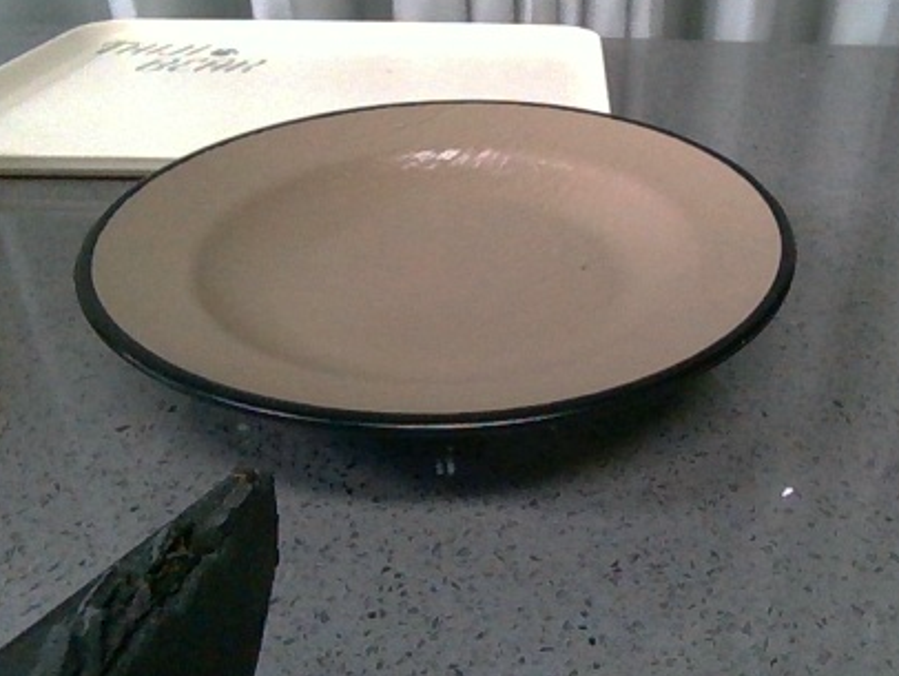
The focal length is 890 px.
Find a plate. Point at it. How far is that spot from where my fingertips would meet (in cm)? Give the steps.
Where the fingertips would meet: at (612, 497), depth ≈ 10.0 cm
Plate: at (417, 267), depth ≈ 32.5 cm
Forward = object depth − fingertip depth = 32.5 − 10.0 = 22.5 cm
Right of the fingertips ≈ -5.4 cm
Down from the fingertips ≈ -3.4 cm
Distance = √(forward² + right² + down²) = √(22.5² + (-5.4)² + (-3.4)²) = 23.4 cm
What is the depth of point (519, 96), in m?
0.556
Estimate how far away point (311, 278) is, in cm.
31.4
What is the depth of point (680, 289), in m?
0.277
